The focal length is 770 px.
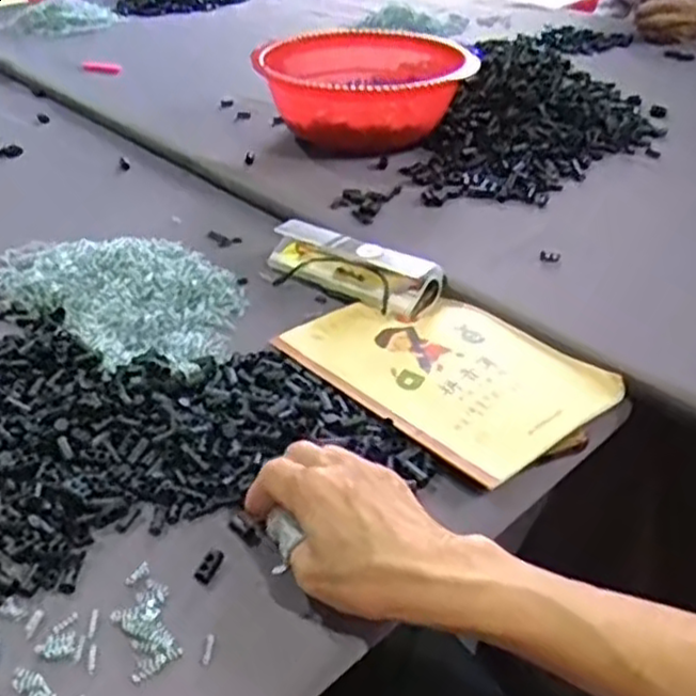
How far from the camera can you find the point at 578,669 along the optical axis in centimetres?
33.1

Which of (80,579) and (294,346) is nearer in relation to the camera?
(80,579)

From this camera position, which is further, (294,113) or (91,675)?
(294,113)

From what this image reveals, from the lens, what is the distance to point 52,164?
0.898m

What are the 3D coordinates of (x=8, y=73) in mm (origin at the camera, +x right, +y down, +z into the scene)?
(-538, -435, 1209)

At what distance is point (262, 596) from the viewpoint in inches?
15.91

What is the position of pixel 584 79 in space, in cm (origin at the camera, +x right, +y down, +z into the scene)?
(28.6, -32.5, 93.9)

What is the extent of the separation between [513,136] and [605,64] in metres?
0.504

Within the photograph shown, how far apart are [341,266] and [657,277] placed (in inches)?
10.42

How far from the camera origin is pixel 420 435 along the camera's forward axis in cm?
49.1

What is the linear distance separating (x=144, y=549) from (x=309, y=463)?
4.27 inches

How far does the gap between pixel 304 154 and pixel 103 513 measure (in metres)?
0.531

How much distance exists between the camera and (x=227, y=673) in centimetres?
37.2

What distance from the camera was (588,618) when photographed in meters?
0.334

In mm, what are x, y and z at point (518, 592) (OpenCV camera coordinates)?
(75, 108, 342)

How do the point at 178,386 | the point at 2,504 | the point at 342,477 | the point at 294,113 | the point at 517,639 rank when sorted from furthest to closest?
the point at 294,113
the point at 178,386
the point at 2,504
the point at 342,477
the point at 517,639

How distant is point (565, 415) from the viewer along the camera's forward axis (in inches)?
19.76

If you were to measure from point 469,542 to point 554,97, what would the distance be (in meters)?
0.658

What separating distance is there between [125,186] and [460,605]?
2.153 feet

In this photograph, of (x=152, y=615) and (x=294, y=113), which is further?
(x=294, y=113)

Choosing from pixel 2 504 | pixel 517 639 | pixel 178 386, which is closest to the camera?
pixel 517 639

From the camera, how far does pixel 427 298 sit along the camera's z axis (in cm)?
61.8

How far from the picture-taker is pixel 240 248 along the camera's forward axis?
718mm
